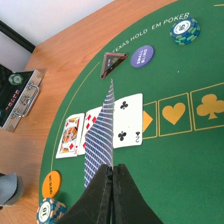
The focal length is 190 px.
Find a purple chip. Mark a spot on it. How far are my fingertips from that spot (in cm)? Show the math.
Where the fingertips would meet: pixel (114, 171), depth ≈ 9.6 cm
Purple chip: pixel (141, 56), depth ≈ 33.6 cm
Forward = object depth - fingertip depth = 33.6 - 9.6 = 24.0 cm
Right of the fingertips ≈ 5.2 cm
Down from the fingertips ≈ -12.3 cm
Total distance = sqrt(forward^2 + right^2 + down^2) = sqrt(24.0^2 + 5.2^2 + (-12.3)^2) = 27.5 cm
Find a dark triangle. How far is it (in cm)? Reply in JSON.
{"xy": [113, 64], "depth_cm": 37.2}
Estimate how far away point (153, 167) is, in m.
0.23
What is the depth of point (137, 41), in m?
0.37
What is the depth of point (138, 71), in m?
0.33
